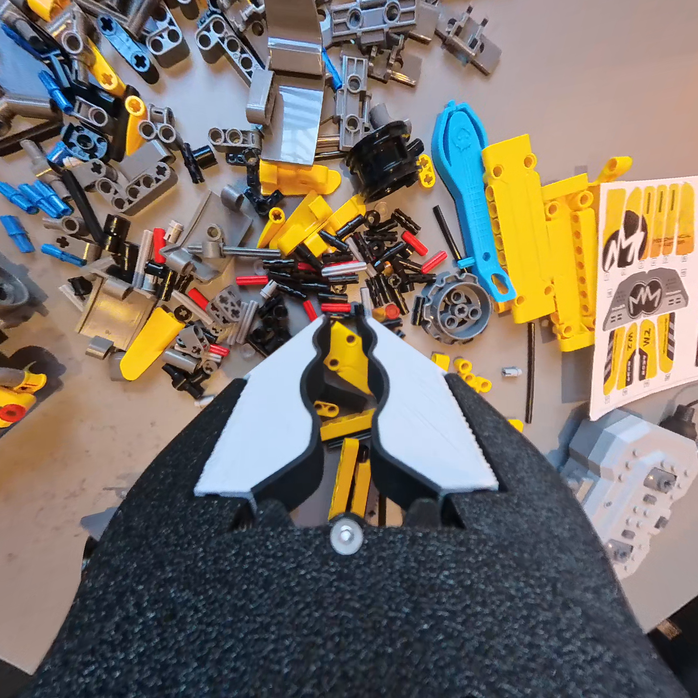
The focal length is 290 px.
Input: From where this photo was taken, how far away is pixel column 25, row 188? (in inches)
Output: about 5.0in
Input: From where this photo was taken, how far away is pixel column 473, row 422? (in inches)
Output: about 3.1in
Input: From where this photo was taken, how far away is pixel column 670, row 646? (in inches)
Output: about 10.3in
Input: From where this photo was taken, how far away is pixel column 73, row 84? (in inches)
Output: about 4.8in
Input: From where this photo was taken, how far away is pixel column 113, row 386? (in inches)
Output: about 6.1in
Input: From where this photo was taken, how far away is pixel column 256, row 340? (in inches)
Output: about 6.0in
